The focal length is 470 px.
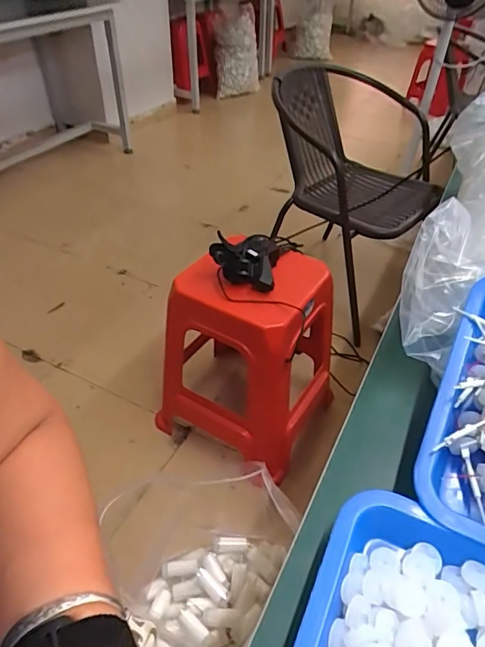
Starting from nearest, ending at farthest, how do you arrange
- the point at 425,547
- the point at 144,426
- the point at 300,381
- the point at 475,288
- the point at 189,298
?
the point at 425,547
the point at 475,288
the point at 189,298
the point at 144,426
the point at 300,381

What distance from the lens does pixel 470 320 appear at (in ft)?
1.425

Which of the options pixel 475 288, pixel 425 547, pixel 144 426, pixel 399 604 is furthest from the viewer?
pixel 144 426

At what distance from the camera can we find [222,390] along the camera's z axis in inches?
62.51

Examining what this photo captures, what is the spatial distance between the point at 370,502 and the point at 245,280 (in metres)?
0.710

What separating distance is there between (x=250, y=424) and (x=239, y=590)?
0.493 metres

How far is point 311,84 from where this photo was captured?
4.741 feet

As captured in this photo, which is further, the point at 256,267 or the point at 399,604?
the point at 256,267

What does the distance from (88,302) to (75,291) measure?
0.089 m

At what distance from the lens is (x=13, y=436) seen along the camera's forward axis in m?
0.308

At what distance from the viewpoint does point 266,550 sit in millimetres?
667

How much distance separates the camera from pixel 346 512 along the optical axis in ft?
1.108

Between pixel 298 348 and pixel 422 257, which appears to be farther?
pixel 298 348

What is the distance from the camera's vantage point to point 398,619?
29.6 centimetres

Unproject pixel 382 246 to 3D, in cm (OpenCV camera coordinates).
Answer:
(69.9, -38.6, 235.2)

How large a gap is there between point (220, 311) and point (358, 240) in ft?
5.407

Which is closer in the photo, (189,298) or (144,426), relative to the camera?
(189,298)

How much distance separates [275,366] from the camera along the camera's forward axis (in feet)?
3.185

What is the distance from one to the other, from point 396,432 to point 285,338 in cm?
53.0

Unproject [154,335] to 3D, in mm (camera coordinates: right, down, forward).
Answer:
(-358, 48, 1917)

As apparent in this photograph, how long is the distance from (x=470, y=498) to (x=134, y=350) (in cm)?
176.0

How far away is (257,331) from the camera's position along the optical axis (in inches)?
37.74

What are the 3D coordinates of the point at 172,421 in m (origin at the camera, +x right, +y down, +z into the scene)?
(-0.193, 0.273, 1.304)
